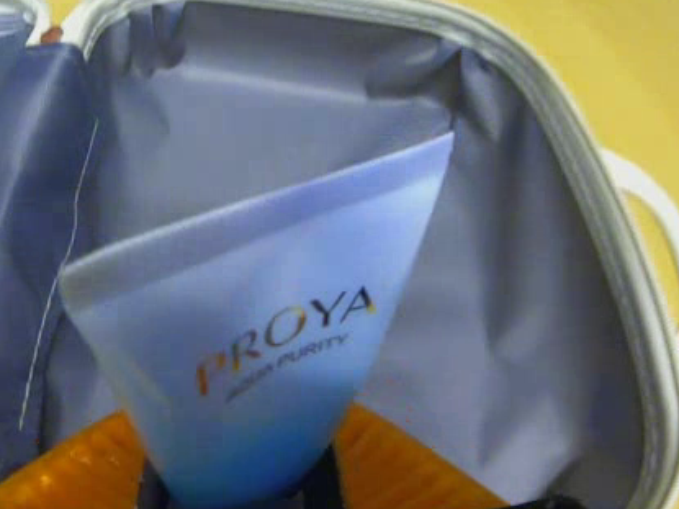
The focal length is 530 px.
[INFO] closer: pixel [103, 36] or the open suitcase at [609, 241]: open suitcase at [609, 241]
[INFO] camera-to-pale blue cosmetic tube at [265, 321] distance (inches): 2.9
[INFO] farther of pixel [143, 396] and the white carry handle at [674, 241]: white carry handle at [674, 241]
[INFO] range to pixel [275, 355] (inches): 3.1
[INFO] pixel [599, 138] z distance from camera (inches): 11.9
